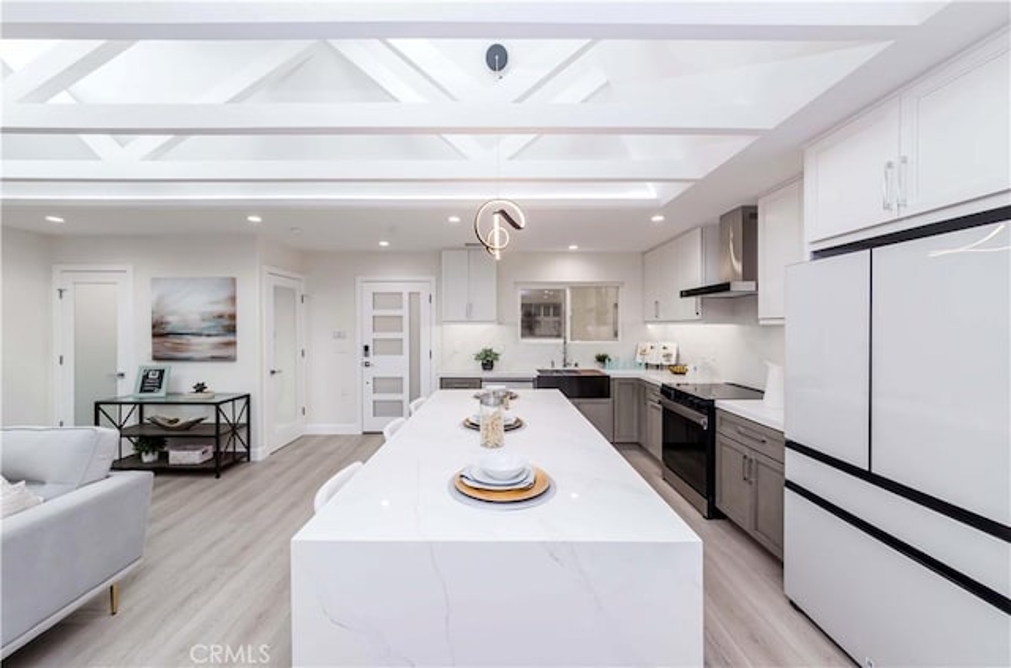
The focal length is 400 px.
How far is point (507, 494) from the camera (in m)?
1.31
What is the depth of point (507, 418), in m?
2.30
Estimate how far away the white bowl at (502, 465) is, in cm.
138.6
